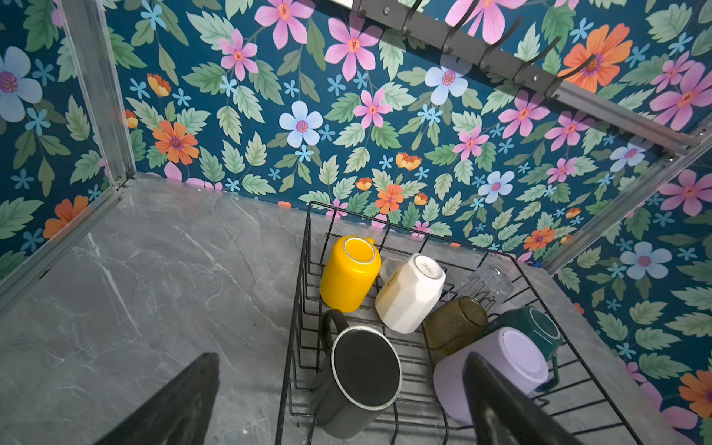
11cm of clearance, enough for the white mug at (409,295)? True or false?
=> True
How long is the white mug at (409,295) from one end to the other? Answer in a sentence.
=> Judging from the image, the white mug at (409,295) is about 12.6cm long.
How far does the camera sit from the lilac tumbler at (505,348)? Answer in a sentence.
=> The lilac tumbler at (505,348) appears at a camera distance of 28.9cm.
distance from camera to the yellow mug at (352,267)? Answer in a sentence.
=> Along the camera's viewing axis, the yellow mug at (352,267) is 35.7cm out.
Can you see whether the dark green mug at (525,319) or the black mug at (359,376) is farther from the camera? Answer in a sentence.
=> Of the dark green mug at (525,319) and the black mug at (359,376), the more distant from the viewpoint is the dark green mug.
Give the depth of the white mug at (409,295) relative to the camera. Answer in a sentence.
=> The z-distance from the camera to the white mug at (409,295) is 37.2cm.
